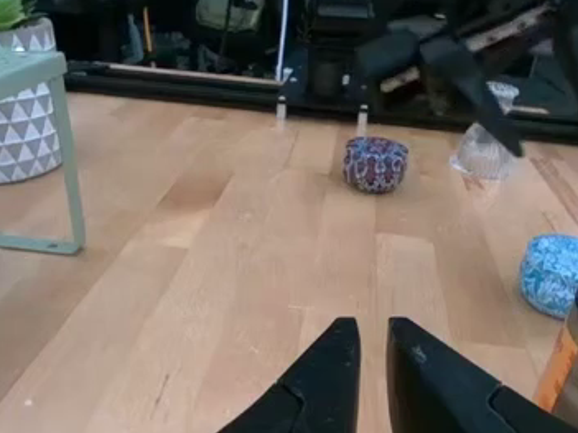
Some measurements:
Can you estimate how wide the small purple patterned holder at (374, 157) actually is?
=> 5.7 cm
